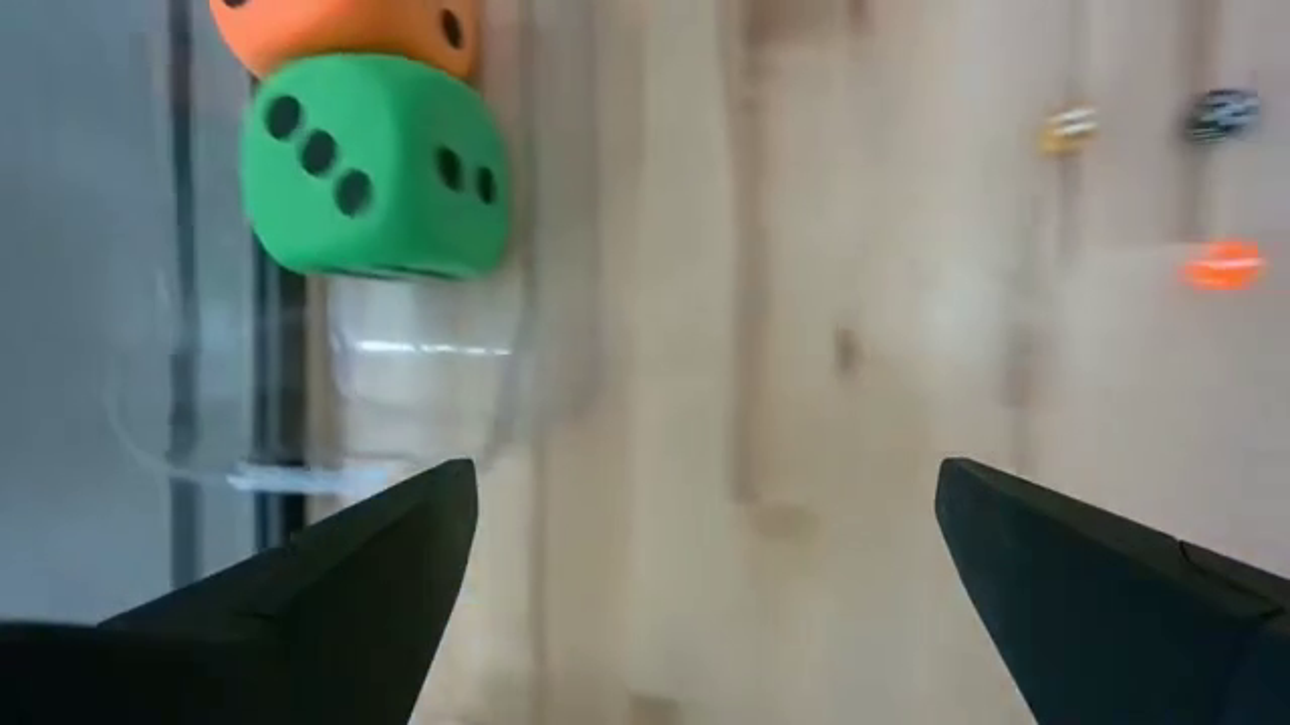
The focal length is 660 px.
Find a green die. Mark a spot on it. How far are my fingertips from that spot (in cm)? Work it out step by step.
Where the fingertips would meet: at (711, 482), depth ≈ 11.0 cm
Green die: at (373, 152), depth ≈ 23.6 cm
Forward = object depth - fingertip depth = 23.6 - 11.0 = 12.6 cm
Right of the fingertips ≈ -11.1 cm
Down from the fingertips ≈ -9.8 cm
Total distance = sqrt(forward^2 + right^2 + down^2) = sqrt(12.6^2 + (-11.1)^2 + (-9.8)^2) = 19.4 cm
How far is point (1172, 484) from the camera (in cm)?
24.5
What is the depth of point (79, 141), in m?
0.383
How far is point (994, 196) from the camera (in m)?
0.258
